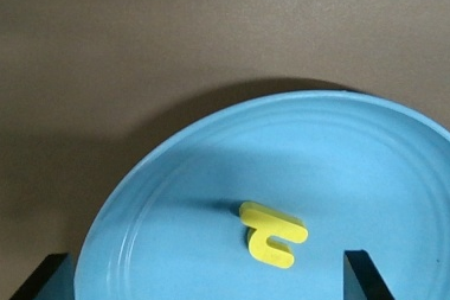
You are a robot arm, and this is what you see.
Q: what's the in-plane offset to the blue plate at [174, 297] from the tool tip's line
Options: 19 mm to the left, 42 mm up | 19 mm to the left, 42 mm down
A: 19 mm to the left, 42 mm down
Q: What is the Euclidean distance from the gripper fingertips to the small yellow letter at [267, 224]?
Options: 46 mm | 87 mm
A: 46 mm
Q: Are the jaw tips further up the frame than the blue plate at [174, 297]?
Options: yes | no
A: yes
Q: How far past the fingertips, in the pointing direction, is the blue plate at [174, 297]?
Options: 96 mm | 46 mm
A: 46 mm
